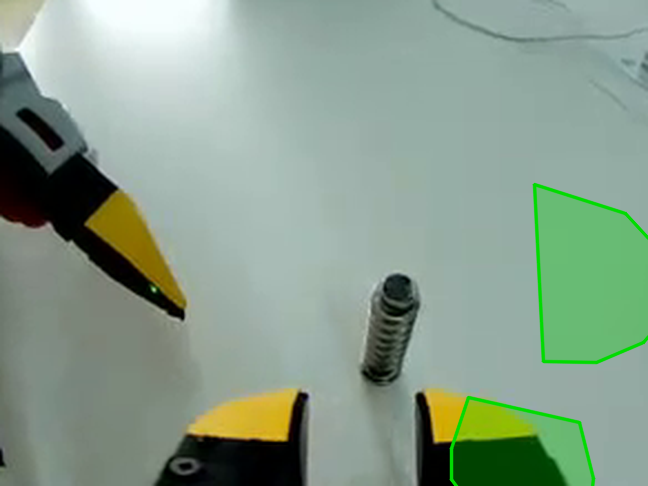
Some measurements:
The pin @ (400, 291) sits 13.8 centimeters from the camera.
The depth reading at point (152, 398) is 17.1 centimeters.
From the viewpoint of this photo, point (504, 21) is 41.6 centimeters away.
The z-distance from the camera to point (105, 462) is 15.1 centimeters.
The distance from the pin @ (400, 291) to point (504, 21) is 40.2 centimeters.
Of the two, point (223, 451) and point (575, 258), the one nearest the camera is point (223, 451).
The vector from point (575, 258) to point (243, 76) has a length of 25.5 centimeters.
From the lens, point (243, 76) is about 32.5 centimeters away.
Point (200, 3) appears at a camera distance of 42.3 centimeters.
